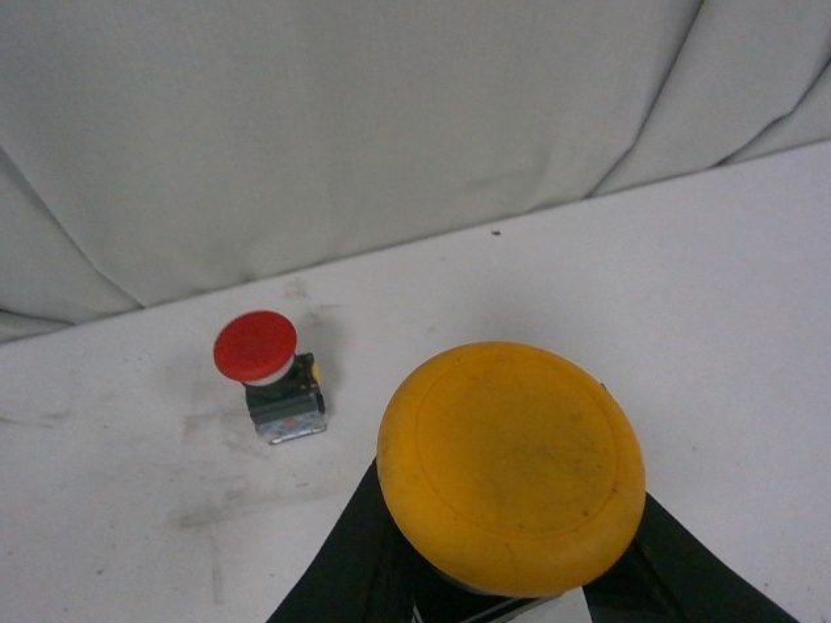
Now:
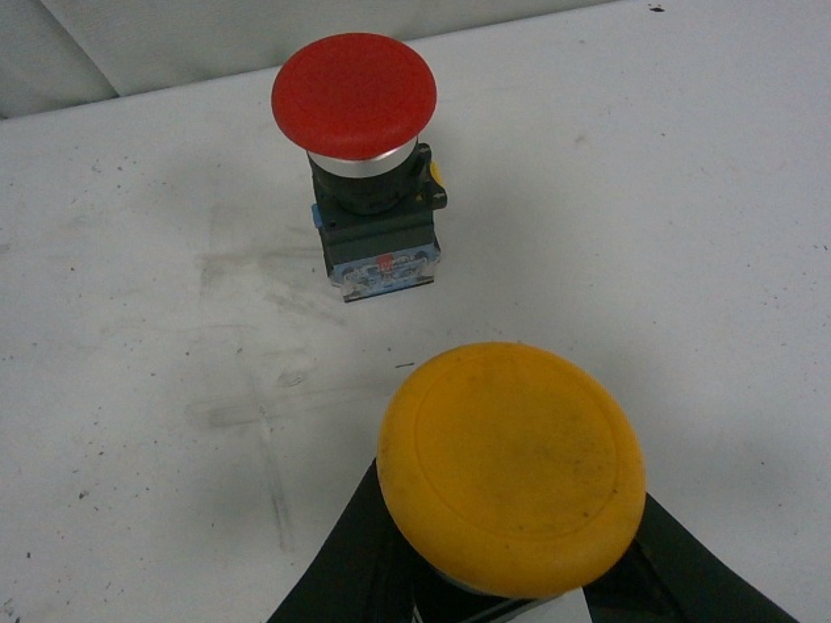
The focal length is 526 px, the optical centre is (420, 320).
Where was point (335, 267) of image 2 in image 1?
[259, 426]
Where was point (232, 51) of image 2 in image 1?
[214, 281]
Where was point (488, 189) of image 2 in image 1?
[368, 366]
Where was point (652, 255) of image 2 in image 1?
hidden
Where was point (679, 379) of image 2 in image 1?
hidden
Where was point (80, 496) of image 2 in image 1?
[99, 572]
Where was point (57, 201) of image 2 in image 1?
[99, 381]
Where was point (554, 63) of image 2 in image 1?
[422, 276]
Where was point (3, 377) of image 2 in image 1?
[58, 498]
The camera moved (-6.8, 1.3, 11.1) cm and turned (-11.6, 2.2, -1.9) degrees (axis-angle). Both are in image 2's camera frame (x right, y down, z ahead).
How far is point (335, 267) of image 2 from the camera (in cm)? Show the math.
In image 1: (259, 426)
Lens distortion: small
With the camera's turn undone = (259, 426) rotated by (11.6, -2.2, 1.9) degrees = (238, 313)
Shift in x = 238 - 335 = -97 px
Pixels from centre = 238 - 420 = -182 px
Depth = (focal length * move right - pixels from centre * move ahead) / shift = (526 * (-6.8) - (-182) * 11.1) / (-97) = (-3576.8 - (-2020.2)) / (-97) = -1556.6 / (-97) = 16.0 cm
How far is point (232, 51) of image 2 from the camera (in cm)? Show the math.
In image 1: (214, 281)
Lens distortion: small
With the camera's turn undone = (214, 281) rotated by (11.6, -2.2, 1.9) degrees = (185, 161)
Shift in y = 161 - 51 = 110 px
Pixels from centre = 161 - 320 = -159 px
Depth = (focal length * move down - pixels from centre * move ahead) / shift = (526 * 1.3 - (-159) * 11.1) / 110 = (683.8 - (-1764.9)) / 110 = 2448.7 / 110 = 22.3 cm
